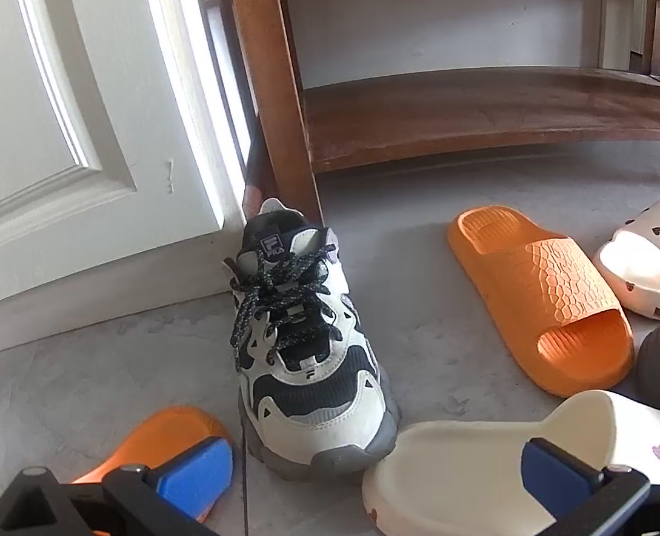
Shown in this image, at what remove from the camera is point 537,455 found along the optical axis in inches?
4.25

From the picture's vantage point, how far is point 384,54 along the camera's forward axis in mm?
593

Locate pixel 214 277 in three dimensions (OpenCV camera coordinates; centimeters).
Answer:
(-10.9, 0.7, 41.7)

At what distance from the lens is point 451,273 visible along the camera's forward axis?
404 mm

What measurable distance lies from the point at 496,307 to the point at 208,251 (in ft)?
0.821

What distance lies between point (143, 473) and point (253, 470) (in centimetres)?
21.0

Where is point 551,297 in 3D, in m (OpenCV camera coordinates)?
(0.152, 0.017, 0.284)

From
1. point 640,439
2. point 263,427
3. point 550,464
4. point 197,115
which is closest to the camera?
point 550,464

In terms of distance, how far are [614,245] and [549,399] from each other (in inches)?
6.28

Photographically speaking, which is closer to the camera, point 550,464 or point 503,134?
point 550,464

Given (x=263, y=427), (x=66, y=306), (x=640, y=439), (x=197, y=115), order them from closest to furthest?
(x=640, y=439) < (x=263, y=427) < (x=197, y=115) < (x=66, y=306)

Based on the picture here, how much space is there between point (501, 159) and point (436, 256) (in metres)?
0.231

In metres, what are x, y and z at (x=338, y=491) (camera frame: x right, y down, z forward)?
(0.003, 0.138, 0.256)

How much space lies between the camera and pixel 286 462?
0.228 m

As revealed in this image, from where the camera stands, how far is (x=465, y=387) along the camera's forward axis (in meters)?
0.307

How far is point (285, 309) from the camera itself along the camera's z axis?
0.890 ft

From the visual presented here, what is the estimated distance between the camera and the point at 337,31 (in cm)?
57.0

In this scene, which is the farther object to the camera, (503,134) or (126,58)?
(503,134)

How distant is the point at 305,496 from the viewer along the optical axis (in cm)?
25.8

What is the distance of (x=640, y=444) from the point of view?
161mm

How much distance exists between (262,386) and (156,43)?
24.7 cm

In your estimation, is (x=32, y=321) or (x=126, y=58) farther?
(x=32, y=321)

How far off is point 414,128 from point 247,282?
24.1cm
